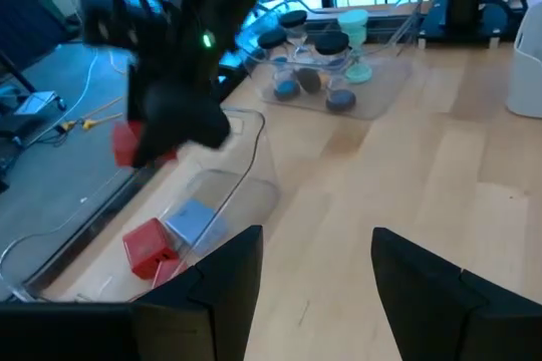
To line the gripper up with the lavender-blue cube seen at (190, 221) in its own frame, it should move 12.3 centimetres to the left and 11.6 centimetres down.
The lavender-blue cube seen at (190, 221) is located 29.8 centimetres from the end effector's fingertips.
